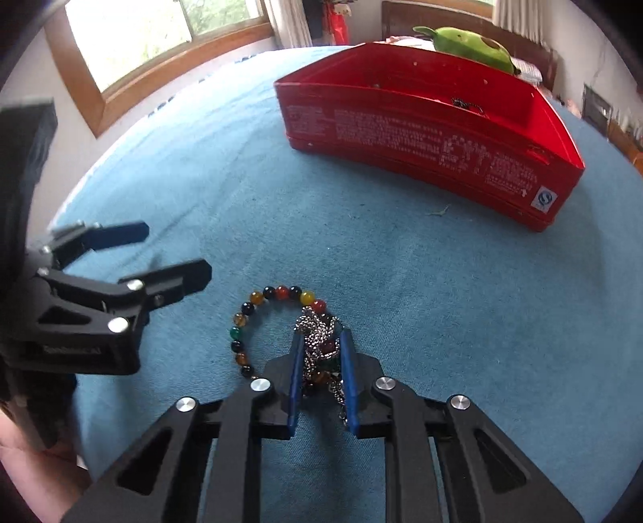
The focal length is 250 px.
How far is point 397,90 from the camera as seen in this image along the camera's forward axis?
0.841 ft

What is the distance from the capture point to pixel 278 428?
2.59 inches

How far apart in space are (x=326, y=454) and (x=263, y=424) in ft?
0.183

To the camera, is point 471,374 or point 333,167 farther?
point 333,167

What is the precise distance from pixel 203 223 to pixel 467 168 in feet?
0.651

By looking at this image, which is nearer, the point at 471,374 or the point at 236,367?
the point at 471,374

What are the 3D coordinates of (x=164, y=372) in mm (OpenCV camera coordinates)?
(-101, 63, 126)

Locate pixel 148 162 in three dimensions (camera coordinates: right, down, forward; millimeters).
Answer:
(-247, -160, 261)

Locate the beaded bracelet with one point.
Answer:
(257, 299)

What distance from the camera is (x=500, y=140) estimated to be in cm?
10.3

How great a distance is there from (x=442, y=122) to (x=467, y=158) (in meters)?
0.029

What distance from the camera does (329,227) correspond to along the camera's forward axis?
157mm

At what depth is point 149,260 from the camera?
17.1cm

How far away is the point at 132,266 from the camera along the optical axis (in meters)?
0.172

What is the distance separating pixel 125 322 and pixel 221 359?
0.243ft

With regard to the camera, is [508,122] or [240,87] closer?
[508,122]

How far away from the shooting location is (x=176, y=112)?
355 millimetres

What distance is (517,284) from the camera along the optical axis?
0.390 ft
